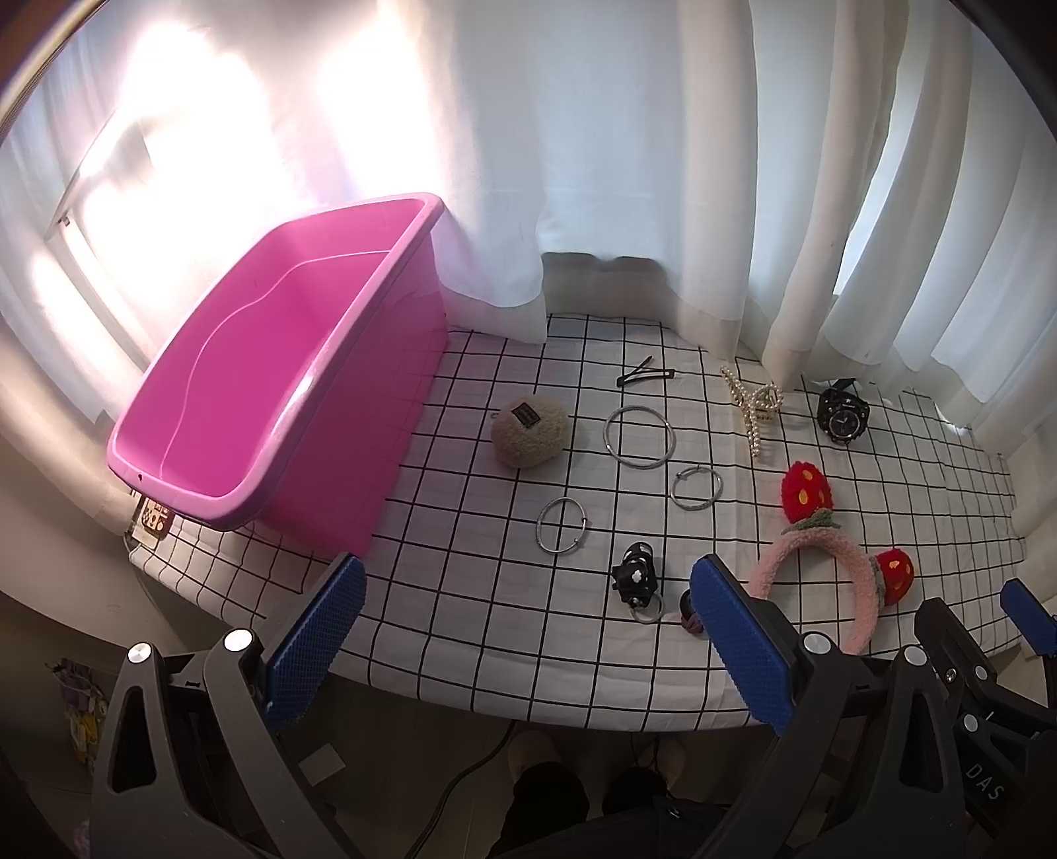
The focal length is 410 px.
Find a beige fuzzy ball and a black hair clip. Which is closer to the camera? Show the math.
Beige fuzzy ball: at (531, 433), depth ≈ 36.2 cm
Black hair clip: at (643, 376), depth ≈ 43.1 cm
Depths: 36.2 < 43.1
Closer: beige fuzzy ball
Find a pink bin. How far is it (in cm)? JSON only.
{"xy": [277, 396], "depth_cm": 44.2}
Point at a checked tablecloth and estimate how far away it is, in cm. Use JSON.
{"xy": [462, 615], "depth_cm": 31.7}
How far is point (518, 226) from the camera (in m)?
0.340
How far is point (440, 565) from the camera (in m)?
0.342
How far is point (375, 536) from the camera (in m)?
0.359
